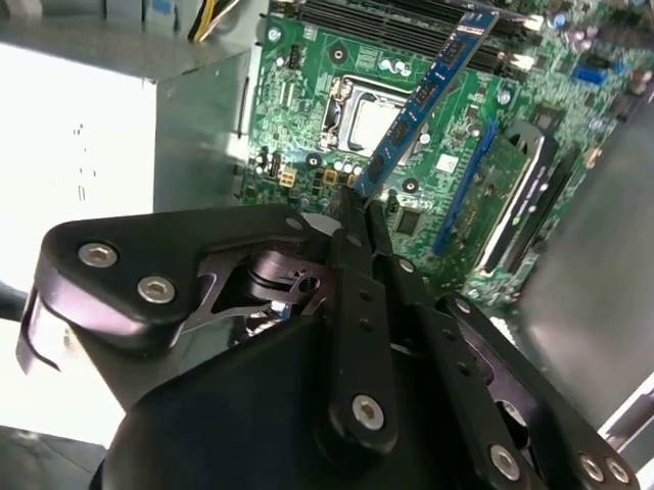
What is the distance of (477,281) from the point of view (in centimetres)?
34.2

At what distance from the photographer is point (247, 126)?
0.295 metres

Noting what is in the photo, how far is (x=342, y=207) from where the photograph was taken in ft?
0.501

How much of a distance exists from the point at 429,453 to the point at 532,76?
265mm

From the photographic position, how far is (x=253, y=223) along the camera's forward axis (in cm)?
10.7

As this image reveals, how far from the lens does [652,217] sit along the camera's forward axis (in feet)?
0.733

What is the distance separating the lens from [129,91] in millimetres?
144

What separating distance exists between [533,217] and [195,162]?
24.6 cm

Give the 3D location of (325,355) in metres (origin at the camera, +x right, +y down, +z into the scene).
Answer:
(0.000, 0.022, 0.078)

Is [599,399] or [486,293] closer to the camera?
[599,399]

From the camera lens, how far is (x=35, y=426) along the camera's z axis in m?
0.502

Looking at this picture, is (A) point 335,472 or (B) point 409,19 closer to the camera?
(A) point 335,472

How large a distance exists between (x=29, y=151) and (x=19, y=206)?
28 millimetres

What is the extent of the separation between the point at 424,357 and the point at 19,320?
0.200m

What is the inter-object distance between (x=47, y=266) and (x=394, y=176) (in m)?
0.258

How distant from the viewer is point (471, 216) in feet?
0.888

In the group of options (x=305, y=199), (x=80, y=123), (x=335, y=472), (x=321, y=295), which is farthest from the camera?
(x=305, y=199)

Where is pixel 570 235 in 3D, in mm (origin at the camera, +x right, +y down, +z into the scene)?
(180, -5, 295)

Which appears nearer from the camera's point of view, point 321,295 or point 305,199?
point 321,295

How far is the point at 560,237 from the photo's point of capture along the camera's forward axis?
0.306m

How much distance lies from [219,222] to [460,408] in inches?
2.66

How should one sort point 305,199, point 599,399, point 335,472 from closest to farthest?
point 335,472 → point 599,399 → point 305,199

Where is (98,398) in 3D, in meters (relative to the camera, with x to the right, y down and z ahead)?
(-0.040, 0.027, 0.070)
